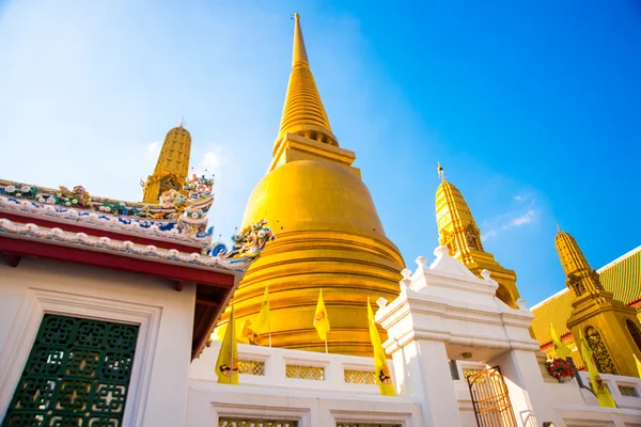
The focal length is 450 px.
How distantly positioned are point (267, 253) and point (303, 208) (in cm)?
197

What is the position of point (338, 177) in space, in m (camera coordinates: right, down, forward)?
(0.57, -1.15, 14.53)

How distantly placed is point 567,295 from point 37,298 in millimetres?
31095

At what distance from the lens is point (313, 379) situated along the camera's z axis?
20.6 ft

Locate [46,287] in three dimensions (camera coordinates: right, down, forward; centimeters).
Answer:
(-253, 68, 416)

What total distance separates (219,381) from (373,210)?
33.3 ft

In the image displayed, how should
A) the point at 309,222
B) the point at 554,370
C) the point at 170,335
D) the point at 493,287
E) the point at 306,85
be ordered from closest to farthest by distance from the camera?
the point at 170,335
the point at 493,287
the point at 554,370
the point at 309,222
the point at 306,85

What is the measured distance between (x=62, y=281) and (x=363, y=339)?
249 inches

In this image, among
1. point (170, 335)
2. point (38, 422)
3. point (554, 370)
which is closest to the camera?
point (38, 422)

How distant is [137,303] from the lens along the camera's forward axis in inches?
173

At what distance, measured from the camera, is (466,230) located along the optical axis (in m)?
19.7

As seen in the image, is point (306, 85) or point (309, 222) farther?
point (306, 85)

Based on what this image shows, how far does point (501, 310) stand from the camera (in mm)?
5789

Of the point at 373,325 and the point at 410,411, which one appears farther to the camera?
the point at 373,325

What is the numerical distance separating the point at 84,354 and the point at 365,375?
3.94 metres

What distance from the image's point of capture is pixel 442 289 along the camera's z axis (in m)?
5.82

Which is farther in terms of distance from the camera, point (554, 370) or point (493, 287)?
point (554, 370)

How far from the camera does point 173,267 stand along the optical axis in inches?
175

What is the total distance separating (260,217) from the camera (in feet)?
44.3

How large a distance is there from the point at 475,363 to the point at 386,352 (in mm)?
2481

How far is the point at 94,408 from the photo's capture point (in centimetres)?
373

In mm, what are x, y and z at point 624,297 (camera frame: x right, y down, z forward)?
(15699, 4332, 23297)

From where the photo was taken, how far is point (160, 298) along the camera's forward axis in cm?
453
